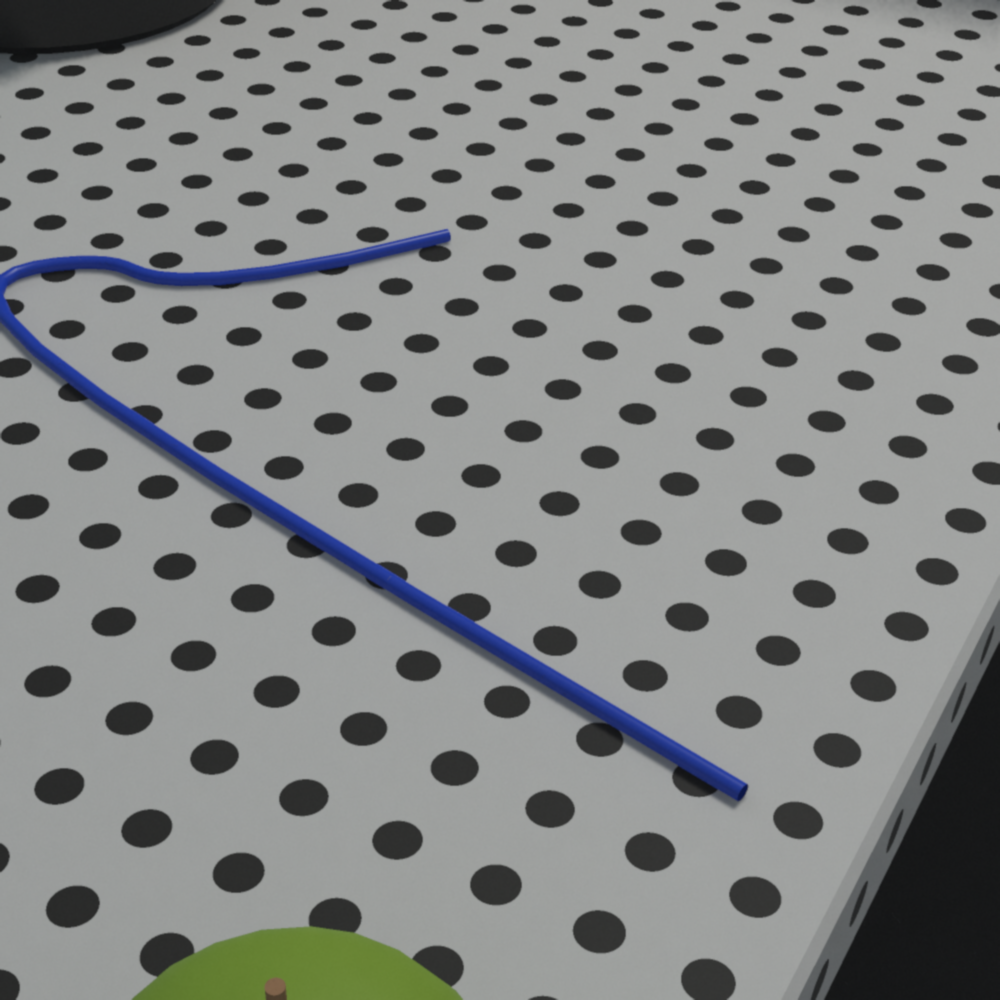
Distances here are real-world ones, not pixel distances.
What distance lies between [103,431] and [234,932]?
151mm

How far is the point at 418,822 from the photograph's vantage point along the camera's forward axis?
1.023 ft

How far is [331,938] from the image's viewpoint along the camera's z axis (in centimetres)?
22.9

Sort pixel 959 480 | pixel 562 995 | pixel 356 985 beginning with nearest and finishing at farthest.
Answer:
1. pixel 356 985
2. pixel 562 995
3. pixel 959 480

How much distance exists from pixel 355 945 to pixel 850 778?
12.6 cm

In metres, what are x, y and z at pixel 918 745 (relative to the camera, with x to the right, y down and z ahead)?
(0.080, 0.047, 0.330)

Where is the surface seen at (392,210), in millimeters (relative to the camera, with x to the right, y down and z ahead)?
(-30, -82, 490)

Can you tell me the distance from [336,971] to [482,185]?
32.1 centimetres

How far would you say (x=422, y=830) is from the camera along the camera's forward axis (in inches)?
12.21

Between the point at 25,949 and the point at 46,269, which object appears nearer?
the point at 25,949

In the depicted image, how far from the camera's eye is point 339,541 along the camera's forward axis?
368mm

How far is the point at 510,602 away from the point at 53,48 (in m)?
0.305

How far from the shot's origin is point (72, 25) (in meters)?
0.562

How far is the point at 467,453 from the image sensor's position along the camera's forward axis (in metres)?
0.400

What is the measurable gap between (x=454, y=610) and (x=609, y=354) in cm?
10.7

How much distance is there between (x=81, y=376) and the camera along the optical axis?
415mm

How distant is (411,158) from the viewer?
0.515 meters

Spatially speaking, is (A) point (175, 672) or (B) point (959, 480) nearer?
(A) point (175, 672)

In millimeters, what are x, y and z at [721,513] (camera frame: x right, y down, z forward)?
(49, 3, 384)

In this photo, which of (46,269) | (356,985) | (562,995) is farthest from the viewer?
(46,269)

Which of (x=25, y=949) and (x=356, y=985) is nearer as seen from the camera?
(x=356, y=985)

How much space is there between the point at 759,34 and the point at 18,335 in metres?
0.288

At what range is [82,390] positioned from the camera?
0.413 metres
